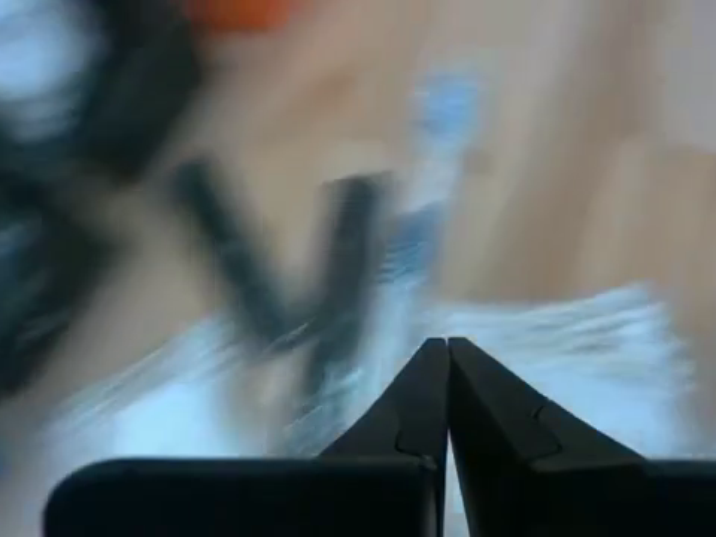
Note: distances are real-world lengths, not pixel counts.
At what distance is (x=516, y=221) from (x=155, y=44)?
18.9 cm

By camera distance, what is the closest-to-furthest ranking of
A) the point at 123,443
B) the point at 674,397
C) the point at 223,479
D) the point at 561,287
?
the point at 223,479
the point at 674,397
the point at 561,287
the point at 123,443

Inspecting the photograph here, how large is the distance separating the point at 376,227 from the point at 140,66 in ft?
0.448

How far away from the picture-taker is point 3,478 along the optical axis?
0.231m

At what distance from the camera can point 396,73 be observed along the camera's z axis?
0.246 metres

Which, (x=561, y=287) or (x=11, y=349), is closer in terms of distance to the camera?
(x=561, y=287)

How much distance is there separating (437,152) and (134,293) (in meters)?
0.161

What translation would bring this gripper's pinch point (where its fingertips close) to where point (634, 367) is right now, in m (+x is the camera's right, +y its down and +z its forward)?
(0.071, 0.013, 0.044)

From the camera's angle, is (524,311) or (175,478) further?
(524,311)

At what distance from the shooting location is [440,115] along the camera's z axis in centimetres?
22.7

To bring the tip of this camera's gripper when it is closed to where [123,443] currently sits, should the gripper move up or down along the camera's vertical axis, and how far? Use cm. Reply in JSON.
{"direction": "down", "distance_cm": 5.2}

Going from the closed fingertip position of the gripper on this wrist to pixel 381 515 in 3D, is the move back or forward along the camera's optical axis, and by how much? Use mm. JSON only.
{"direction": "back", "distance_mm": 73}

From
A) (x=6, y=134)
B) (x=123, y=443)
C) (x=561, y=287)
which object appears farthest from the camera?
(x=6, y=134)

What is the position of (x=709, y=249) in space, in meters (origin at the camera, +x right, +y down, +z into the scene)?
(0.132, -0.007, 0.167)

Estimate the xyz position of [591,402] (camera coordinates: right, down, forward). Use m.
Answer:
(0.077, 0.044, 0.151)

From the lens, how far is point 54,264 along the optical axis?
232mm

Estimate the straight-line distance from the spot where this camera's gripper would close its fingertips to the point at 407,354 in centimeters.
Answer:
8.4

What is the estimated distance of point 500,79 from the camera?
225 mm

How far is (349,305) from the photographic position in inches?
8.10

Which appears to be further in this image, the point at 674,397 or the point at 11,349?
the point at 11,349

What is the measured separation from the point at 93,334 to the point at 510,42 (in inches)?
9.74

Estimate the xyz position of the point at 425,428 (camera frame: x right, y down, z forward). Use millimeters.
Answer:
(9, 21, 64)

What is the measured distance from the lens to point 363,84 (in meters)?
0.250

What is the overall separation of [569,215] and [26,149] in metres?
0.274

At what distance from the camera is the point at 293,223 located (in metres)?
0.232

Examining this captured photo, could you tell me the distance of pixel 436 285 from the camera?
0.648ft

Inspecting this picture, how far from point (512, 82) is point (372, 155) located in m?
0.075
